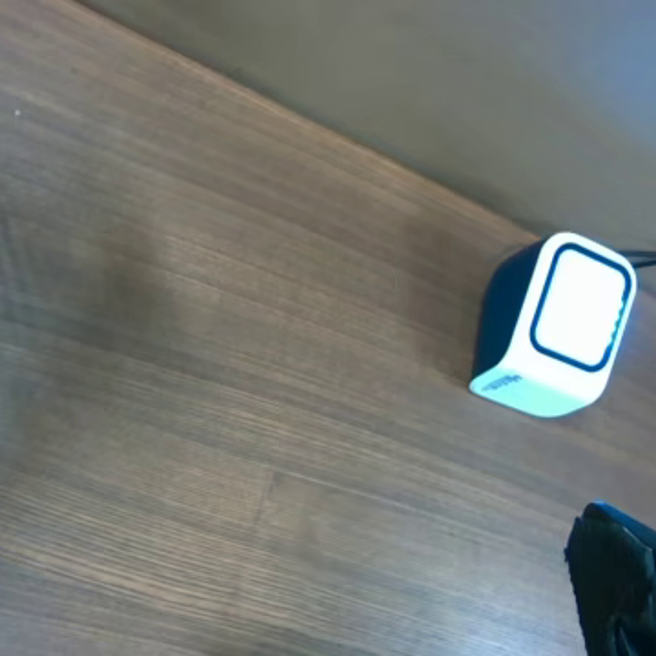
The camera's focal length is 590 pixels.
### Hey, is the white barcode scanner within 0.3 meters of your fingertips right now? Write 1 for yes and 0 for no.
0

